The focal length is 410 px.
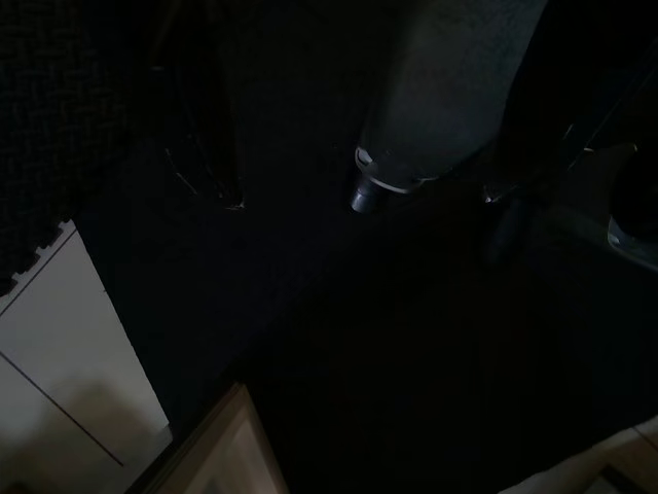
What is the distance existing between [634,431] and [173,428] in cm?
70.9

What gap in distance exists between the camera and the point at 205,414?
0.462 m

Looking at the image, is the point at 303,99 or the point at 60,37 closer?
the point at 60,37

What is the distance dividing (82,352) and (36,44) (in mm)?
432

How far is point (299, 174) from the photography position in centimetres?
63.0

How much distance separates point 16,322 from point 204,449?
44.3 cm

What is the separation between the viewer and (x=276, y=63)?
633 millimetres

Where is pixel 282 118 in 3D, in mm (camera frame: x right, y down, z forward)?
(-73, -210, 631)

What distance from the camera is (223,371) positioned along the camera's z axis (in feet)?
2.054

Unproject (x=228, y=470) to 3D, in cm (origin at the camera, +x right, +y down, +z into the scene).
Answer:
(-11.8, 25.4, 47.5)

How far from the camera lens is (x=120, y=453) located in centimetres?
62.9

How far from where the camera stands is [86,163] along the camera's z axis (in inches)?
23.73

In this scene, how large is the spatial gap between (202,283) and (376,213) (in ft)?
0.953

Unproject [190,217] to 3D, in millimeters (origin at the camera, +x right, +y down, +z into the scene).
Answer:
(-215, -57, 633)

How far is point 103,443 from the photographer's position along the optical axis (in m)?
0.631

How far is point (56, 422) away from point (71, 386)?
0.062 m

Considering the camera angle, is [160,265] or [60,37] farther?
[160,265]

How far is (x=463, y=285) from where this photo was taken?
61.7 centimetres

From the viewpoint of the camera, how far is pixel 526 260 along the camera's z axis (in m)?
0.616

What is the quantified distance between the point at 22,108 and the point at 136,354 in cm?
37.2
